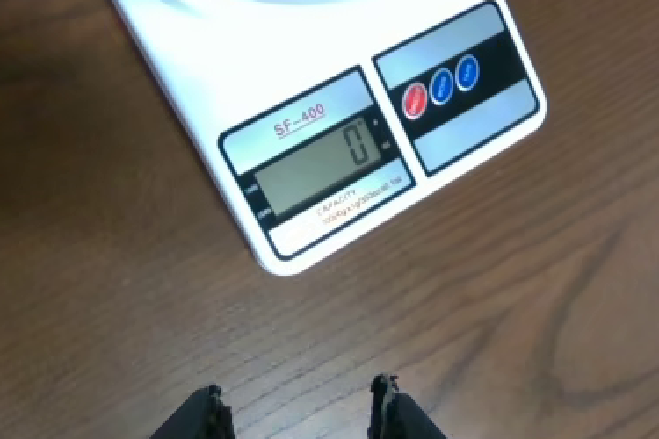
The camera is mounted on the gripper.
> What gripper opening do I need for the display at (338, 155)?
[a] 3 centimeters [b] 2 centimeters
[b] 2 centimeters
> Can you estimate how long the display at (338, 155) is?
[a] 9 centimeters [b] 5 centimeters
[b] 5 centimeters
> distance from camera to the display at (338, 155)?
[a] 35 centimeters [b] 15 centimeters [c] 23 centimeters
[c] 23 centimeters
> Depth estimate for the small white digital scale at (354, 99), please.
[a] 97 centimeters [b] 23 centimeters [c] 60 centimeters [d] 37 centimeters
[b] 23 centimeters
